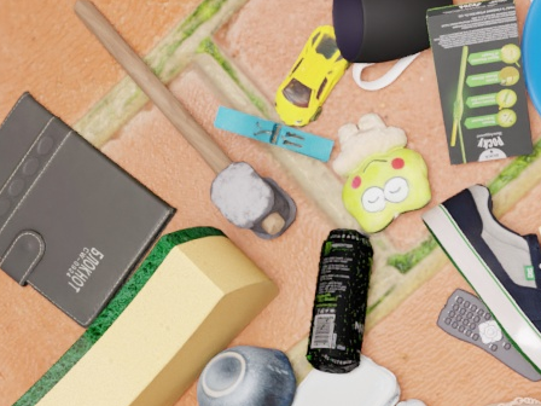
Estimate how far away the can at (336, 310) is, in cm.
107.9
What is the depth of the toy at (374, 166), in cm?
109.1
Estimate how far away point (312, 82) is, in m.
1.094
